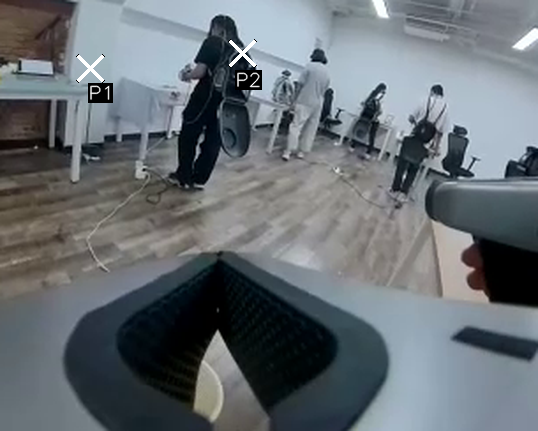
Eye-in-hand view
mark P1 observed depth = 1.7 m
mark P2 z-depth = 1.7 m
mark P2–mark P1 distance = 1.3 m
